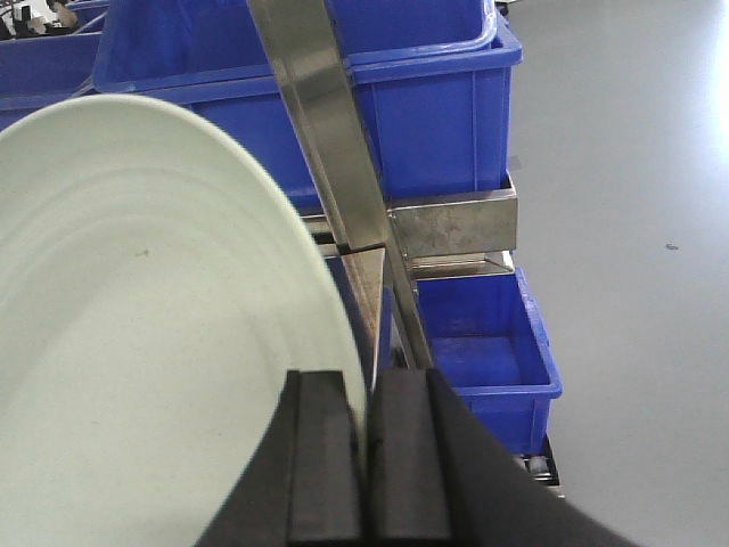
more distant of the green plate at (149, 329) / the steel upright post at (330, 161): steel upright post
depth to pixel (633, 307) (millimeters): 1613
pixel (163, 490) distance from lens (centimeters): 16
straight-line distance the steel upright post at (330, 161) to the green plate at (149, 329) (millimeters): 410
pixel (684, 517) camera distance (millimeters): 1119
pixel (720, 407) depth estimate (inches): 51
